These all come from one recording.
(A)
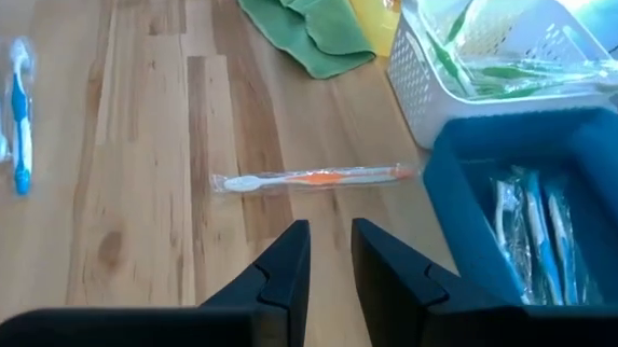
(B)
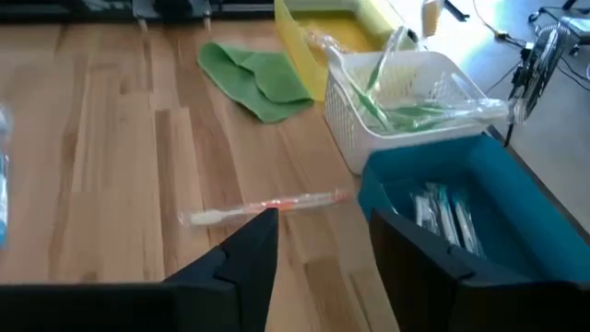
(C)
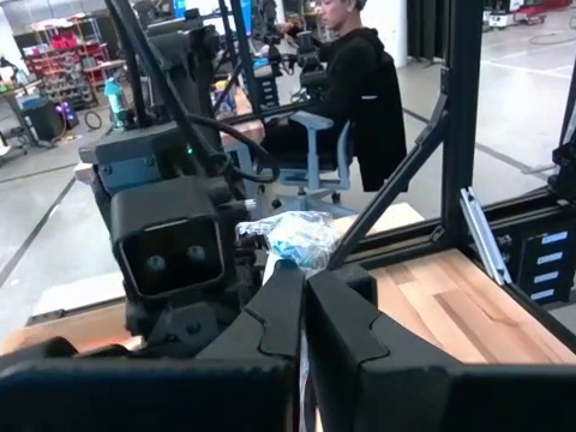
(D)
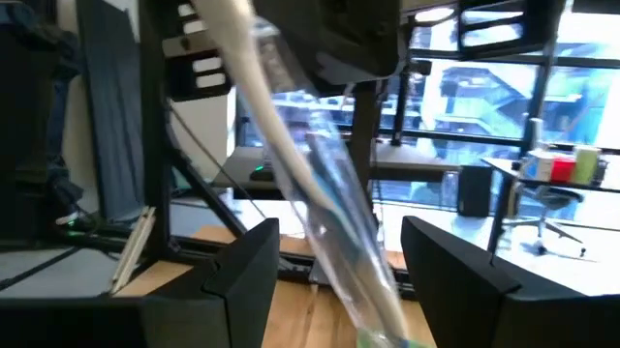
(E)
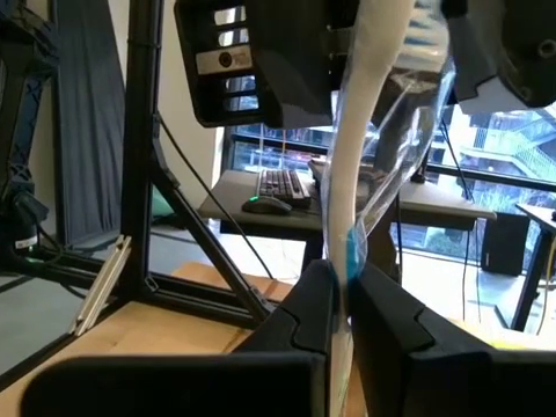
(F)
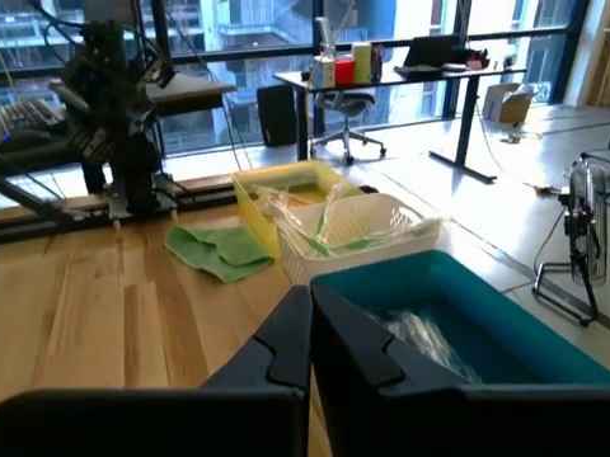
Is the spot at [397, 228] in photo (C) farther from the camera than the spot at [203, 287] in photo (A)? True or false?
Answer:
true
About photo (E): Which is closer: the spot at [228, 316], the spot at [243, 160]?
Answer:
the spot at [228, 316]
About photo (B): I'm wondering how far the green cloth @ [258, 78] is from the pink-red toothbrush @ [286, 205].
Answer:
21.4 cm
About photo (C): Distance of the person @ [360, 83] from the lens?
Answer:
161.3 cm
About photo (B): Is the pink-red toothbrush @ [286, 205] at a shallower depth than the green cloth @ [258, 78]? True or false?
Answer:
true
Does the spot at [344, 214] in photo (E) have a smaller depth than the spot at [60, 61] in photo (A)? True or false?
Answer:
true
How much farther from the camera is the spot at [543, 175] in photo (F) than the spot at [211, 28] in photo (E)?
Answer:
300.3 cm
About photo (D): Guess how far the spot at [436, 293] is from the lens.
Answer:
8.2 cm
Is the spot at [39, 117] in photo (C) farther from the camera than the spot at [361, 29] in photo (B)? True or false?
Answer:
true
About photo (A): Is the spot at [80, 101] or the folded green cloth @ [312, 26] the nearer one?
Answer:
the spot at [80, 101]
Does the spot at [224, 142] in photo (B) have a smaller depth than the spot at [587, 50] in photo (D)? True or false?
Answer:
true
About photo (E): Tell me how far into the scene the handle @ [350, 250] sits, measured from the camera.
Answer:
9.1 cm
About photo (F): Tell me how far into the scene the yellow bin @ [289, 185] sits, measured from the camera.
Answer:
86.6 cm
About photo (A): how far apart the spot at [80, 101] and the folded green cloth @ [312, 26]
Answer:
27.5 cm
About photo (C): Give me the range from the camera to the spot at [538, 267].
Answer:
73.0 cm
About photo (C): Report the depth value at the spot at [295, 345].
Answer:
6.5 cm
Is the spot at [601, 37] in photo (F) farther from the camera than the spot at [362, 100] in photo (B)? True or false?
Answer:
true
